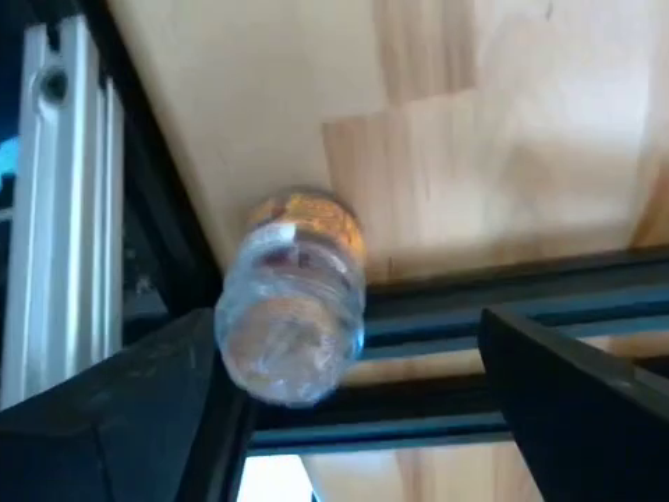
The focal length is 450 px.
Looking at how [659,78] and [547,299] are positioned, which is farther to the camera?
[547,299]

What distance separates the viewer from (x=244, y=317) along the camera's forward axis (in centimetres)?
11.1

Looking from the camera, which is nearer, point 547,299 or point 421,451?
point 547,299

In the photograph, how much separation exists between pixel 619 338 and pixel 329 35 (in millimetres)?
145

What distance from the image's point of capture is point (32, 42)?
0.398 ft

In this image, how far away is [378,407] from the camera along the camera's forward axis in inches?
7.45

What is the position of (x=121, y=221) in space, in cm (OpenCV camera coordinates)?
(-6.2, -0.9, 12.9)

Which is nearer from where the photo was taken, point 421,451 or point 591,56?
point 591,56

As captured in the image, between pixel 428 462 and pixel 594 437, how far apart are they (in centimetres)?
15.6

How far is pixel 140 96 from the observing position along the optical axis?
133mm

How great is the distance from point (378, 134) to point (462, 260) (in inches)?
2.17

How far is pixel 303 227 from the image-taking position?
124 mm

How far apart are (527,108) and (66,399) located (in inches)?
5.14

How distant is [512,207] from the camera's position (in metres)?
0.148

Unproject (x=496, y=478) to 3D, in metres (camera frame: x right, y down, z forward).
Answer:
(0.078, 0.111, 0.223)

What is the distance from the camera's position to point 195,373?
0.088m

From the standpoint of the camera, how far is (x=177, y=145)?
141 mm

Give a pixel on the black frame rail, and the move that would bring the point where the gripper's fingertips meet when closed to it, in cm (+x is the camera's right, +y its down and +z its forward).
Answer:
(662,296), offset (9.8, -0.4, 3.7)
